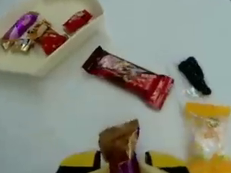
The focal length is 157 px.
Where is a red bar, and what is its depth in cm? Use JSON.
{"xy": [128, 76], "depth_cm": 16.1}
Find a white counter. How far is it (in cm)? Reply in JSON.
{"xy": [186, 10], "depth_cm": 23.8}
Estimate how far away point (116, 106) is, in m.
0.158
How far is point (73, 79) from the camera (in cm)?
17.8
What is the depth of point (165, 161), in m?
0.093
